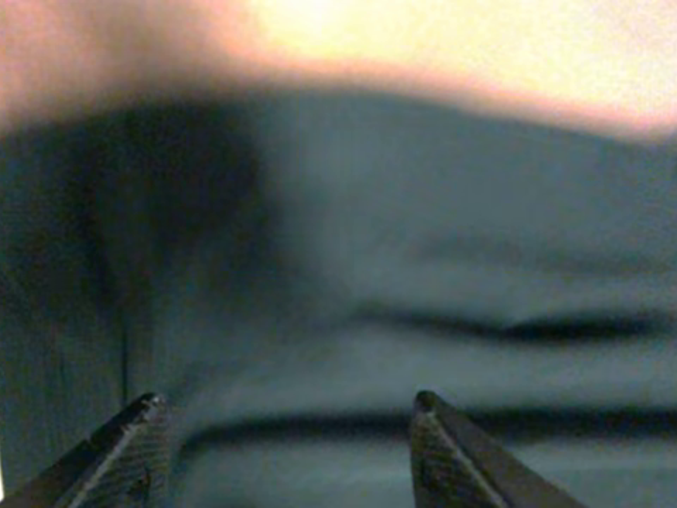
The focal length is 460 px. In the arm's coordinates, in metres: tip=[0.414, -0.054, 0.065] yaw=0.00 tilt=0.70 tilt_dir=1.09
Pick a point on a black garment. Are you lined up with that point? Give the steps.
Black garment: at (340, 249)
Going straight down, the gripper lands at: (199, 375)
Gap right in the image ≈ 0.058 m
Gap up in the image ≈ 0.051 m
Image right, in the arm's axes = (cos(yaw), sin(yaw)) = (cos(0.00), sin(0.00)) = (1.000, 0.000)
Image up, in the arm's axes = (-sin(yaw), cos(yaw)) = (0.000, 1.000)
Move = gap right × image right + gap up × image up = 0.058 × (1.000, 0.000) + 0.051 × (0.000, 1.000) = (0.058, 0.051) m
Goal = tip + move = (0.414, -0.054) + (0.058, 0.051) = (0.472, -0.003) m
Length of the move = √(0.058² + 0.051²) = 0.077 m
Lined up (within 0.02 m)? 0.077 ≥ 0.02, so no
